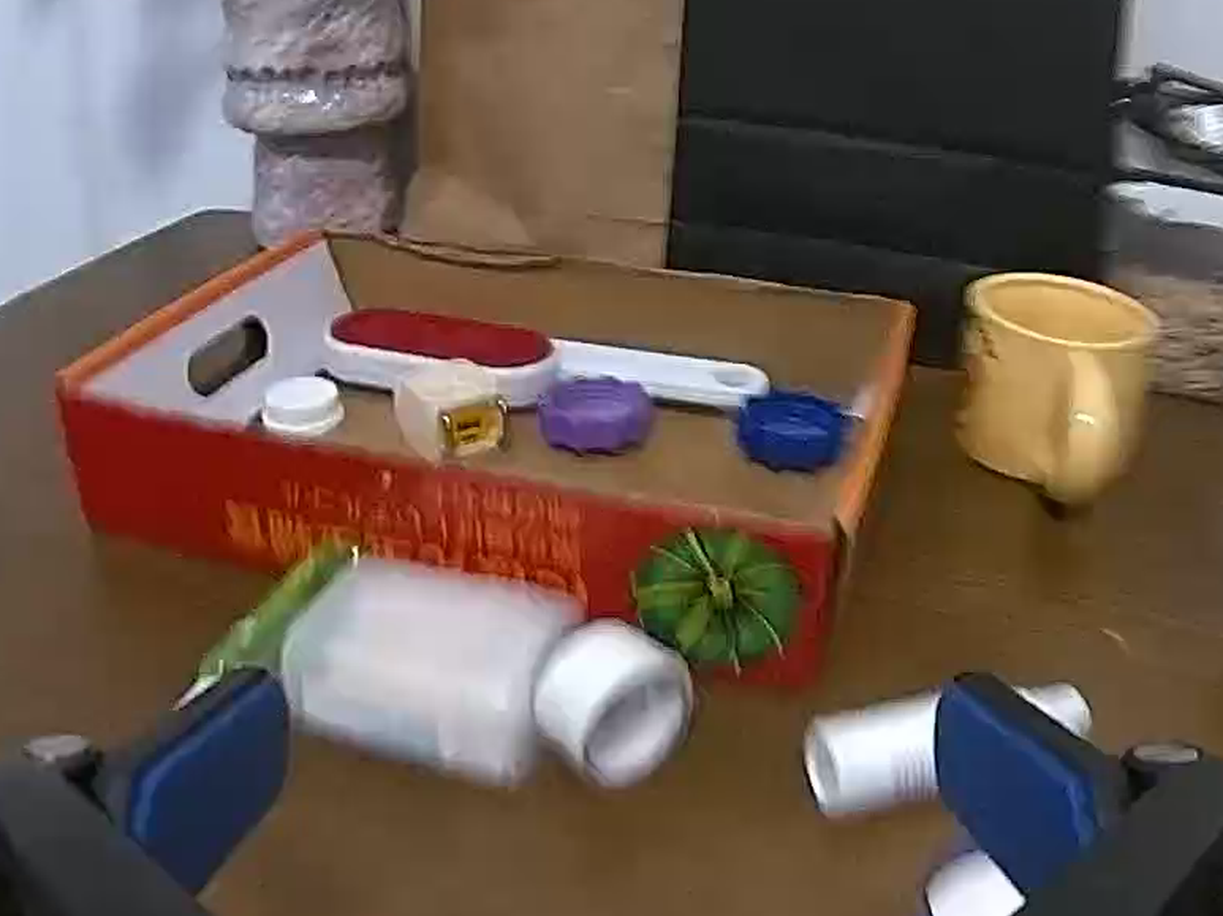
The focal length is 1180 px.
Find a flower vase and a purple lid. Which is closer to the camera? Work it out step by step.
Flower vase: at (317, 60), depth ≈ 73.8 cm
Purple lid: at (594, 412), depth ≈ 55.3 cm
Comparison: 55.3 < 73.8
Closer: purple lid
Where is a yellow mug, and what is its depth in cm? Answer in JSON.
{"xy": [1065, 385], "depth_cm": 50.8}
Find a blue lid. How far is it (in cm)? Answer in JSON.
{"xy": [791, 432], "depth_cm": 54.0}
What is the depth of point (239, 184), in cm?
94.6
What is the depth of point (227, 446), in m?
0.429
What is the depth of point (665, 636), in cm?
40.1
